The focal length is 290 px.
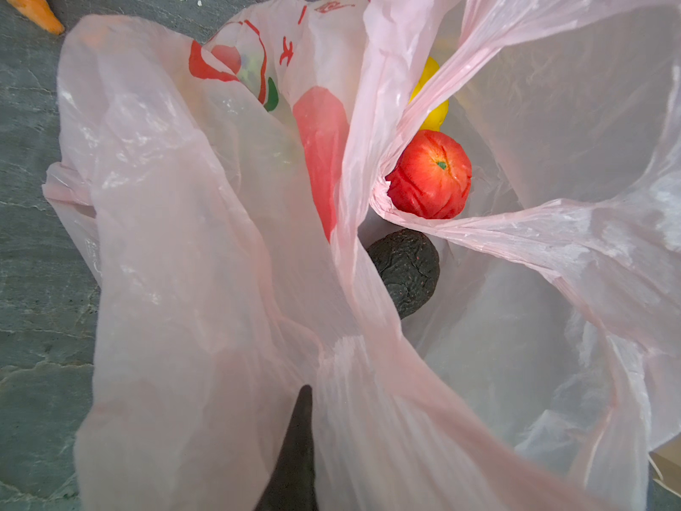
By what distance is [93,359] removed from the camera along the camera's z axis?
0.14 metres

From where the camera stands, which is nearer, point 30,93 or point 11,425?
point 11,425

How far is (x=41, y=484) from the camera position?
132mm

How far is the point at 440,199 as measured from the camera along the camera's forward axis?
20.7cm

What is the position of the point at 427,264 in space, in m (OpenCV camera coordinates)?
(0.059, 0.005, 0.203)

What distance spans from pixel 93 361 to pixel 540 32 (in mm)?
242

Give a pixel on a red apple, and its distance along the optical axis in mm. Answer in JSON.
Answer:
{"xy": [430, 174], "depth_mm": 206}

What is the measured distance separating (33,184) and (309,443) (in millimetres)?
204

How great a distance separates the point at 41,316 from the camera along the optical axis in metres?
0.14

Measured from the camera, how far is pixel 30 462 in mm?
132

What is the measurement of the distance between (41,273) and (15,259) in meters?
0.01

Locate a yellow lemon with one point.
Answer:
(437,114)

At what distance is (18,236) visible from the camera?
0.469 ft

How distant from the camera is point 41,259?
0.15 meters

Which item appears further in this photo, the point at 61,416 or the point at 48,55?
the point at 48,55

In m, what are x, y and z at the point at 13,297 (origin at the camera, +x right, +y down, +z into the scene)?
(-0.173, 0.021, 0.138)

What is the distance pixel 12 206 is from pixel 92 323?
0.245 feet

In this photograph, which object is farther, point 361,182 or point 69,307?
point 69,307

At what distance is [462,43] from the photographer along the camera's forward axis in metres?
0.10

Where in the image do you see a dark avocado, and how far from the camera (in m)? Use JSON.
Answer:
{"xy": [407, 269], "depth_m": 0.196}
